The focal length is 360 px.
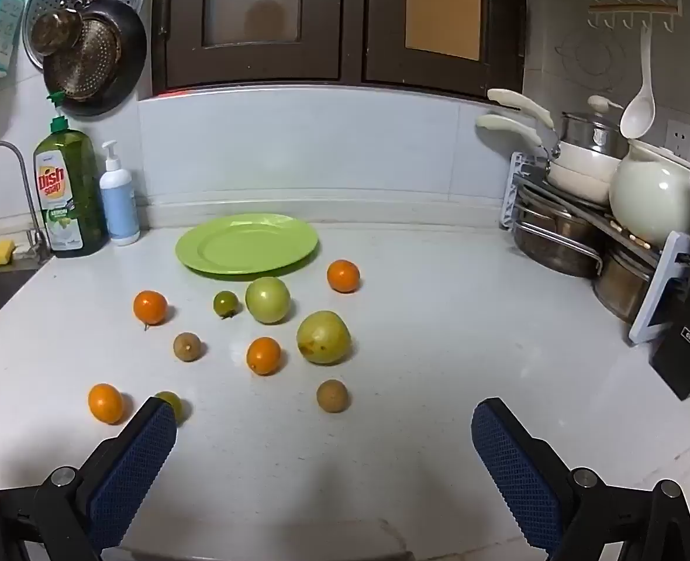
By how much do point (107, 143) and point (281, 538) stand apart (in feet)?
1.96

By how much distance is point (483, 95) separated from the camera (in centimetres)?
65.5

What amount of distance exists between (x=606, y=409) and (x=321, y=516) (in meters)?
0.31

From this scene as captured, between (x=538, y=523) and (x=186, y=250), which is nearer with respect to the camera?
(x=538, y=523)

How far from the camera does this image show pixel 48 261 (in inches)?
19.60

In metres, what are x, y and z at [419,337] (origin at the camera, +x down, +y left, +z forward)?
(0.062, -0.083, 0.389)

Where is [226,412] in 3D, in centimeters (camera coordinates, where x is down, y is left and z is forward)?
(11.3, 10.1, 28.1)

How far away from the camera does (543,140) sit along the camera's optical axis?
0.56 metres

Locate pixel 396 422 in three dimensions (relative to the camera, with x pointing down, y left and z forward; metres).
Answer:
(0.119, -0.045, 0.287)

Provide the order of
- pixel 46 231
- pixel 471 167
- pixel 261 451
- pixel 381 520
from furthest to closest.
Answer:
pixel 471 167, pixel 46 231, pixel 261 451, pixel 381 520

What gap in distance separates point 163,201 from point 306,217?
282 millimetres

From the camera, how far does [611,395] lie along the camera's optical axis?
306 mm

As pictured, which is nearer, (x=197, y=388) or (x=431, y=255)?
(x=197, y=388)

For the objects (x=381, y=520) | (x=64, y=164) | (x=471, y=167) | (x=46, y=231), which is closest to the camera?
(x=381, y=520)

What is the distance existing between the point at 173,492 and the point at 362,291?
0.33 meters

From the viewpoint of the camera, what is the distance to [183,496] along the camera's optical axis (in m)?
0.20

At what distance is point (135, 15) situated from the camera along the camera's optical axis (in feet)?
1.36

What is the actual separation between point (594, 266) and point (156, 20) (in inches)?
36.40

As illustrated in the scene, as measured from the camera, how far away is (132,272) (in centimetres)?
47.7

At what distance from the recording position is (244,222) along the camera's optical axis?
0.61 meters

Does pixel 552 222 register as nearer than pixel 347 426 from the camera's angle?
No

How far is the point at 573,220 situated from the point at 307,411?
511 millimetres

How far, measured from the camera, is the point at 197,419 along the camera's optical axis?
0.886 feet
